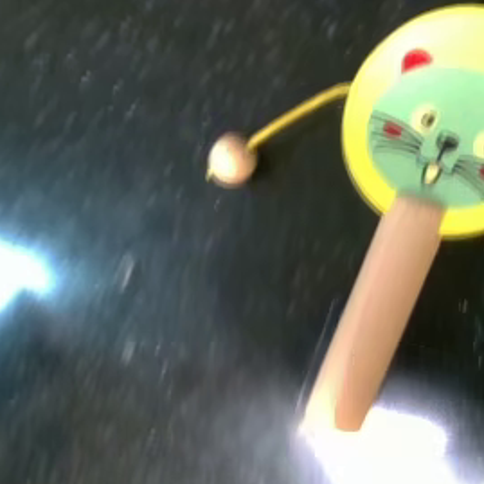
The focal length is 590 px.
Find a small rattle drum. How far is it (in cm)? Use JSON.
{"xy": [441, 159], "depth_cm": 13.1}
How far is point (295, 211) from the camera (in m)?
0.157
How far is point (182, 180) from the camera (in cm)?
16.7
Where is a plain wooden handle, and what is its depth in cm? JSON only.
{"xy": [367, 339], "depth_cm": 13.8}
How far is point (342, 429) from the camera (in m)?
0.141
